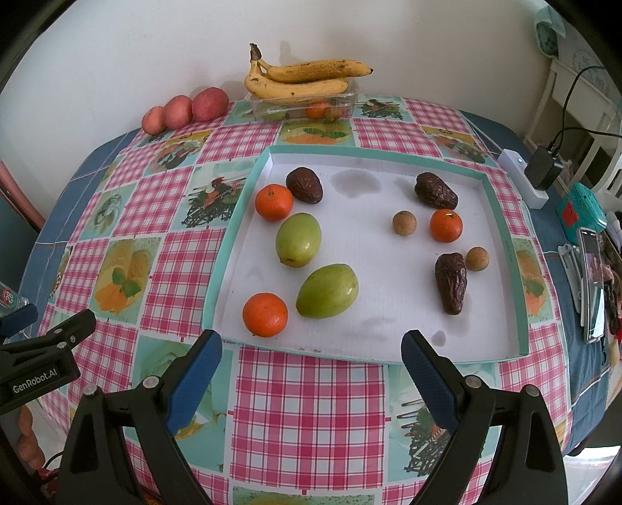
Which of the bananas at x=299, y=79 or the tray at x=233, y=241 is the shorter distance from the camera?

tray

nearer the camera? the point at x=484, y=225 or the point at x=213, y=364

point at x=213, y=364

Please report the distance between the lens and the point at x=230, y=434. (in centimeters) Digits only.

15.4

